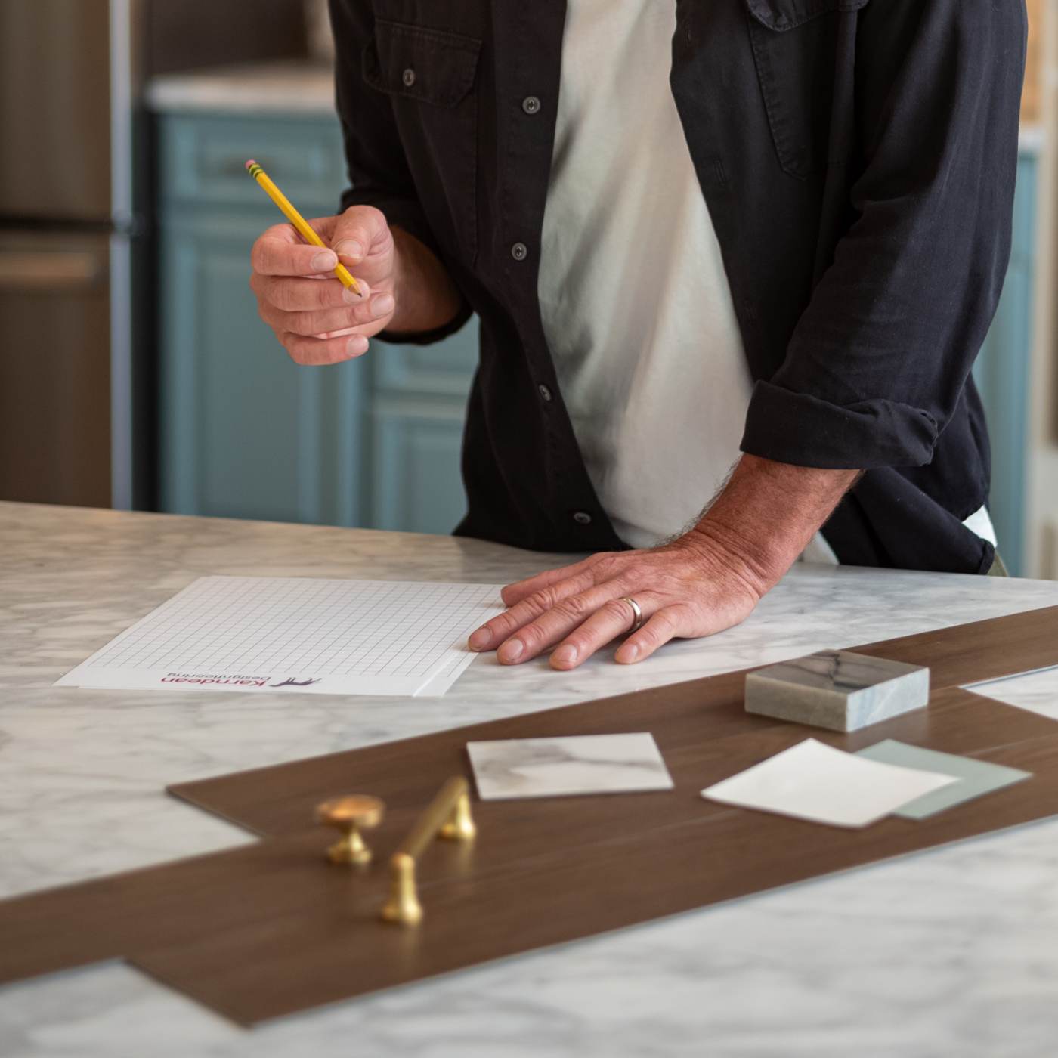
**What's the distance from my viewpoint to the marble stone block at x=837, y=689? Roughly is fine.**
141 centimeters

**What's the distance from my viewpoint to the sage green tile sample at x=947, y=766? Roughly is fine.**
134 centimeters

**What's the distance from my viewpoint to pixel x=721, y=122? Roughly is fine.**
186 centimeters

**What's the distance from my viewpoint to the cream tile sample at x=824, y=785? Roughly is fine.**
132 centimeters

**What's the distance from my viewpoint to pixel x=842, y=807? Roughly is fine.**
129 centimeters

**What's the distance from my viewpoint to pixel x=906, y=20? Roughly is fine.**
175 centimeters

